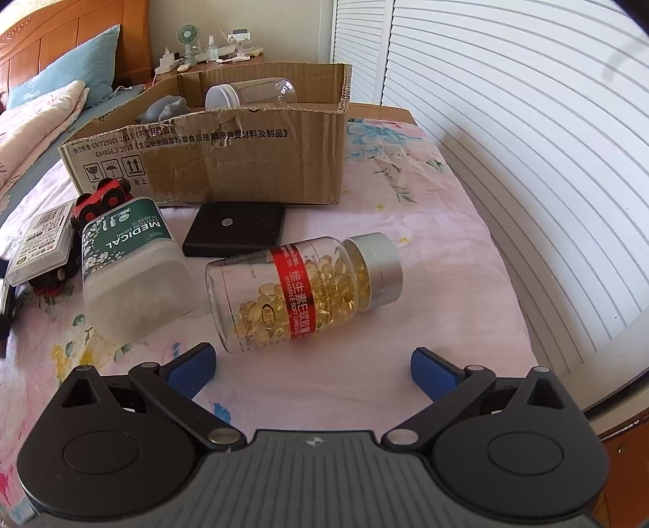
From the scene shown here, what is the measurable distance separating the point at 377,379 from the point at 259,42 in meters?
1.55

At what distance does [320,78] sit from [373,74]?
1.846ft

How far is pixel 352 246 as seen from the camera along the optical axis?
0.485ft

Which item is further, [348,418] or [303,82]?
[303,82]

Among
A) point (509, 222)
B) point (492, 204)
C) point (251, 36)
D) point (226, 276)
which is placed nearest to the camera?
point (226, 276)

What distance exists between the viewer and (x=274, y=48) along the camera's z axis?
114.5 cm

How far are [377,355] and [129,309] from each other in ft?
0.43

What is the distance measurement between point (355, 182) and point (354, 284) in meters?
0.14

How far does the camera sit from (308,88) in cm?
35.4

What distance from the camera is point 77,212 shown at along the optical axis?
0.16 metres

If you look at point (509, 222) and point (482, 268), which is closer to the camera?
point (482, 268)

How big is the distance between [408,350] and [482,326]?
0.05 metres

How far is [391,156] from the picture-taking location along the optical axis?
0.940 feet

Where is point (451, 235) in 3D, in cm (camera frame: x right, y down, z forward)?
(10.1, -3.1, 20.5)

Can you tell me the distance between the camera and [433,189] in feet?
0.80

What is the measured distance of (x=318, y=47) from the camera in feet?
3.84

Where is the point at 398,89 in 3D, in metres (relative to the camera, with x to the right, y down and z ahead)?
(0.197, -0.439, 0.586)

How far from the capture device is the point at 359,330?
0.16 m

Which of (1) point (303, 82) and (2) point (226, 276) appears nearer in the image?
(2) point (226, 276)

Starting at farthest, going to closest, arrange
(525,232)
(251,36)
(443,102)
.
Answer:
(251,36)
(443,102)
(525,232)

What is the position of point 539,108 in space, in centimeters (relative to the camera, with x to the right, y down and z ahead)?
(26.7, -20.1, 24.0)

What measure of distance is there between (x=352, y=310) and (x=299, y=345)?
1.33 inches

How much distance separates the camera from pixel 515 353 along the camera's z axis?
0.15m
